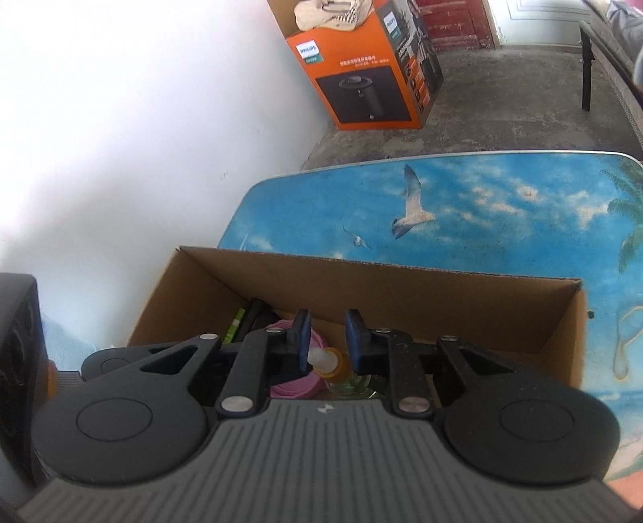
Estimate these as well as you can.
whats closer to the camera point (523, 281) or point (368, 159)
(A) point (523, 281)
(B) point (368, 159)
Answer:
A
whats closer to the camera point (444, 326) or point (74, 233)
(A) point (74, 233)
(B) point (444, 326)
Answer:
B
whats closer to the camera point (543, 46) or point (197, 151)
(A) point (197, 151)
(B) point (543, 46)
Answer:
A
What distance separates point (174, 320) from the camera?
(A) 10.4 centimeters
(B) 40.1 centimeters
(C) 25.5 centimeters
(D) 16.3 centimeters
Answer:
C
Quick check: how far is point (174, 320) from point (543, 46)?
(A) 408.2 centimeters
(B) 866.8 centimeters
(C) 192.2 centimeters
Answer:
C
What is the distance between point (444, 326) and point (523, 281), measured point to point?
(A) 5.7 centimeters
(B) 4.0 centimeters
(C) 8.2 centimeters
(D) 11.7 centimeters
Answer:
C
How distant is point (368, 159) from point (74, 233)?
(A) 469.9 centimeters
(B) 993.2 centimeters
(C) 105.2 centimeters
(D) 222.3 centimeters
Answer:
C
